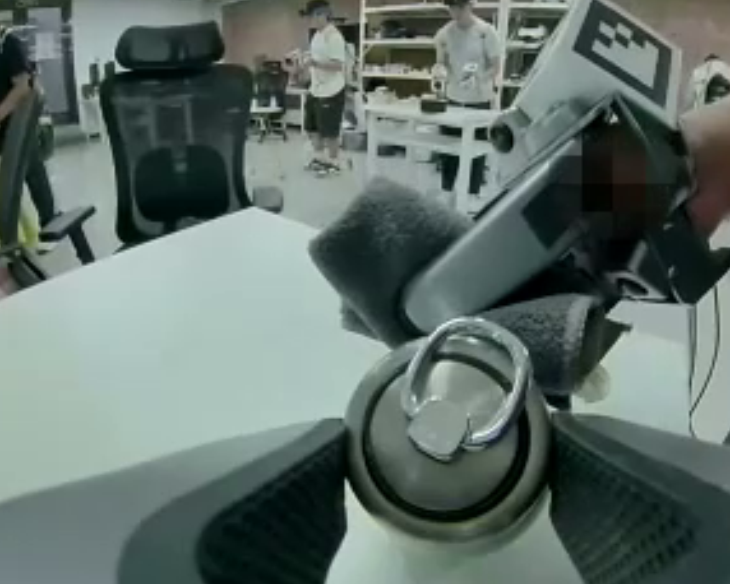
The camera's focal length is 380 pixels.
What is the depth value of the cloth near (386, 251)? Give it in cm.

15.3

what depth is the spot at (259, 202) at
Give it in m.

1.036

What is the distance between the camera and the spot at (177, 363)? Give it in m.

0.310

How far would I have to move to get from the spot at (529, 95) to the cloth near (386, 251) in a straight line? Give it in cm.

11.6

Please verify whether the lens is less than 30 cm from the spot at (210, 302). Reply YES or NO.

NO

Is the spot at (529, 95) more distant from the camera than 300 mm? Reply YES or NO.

NO

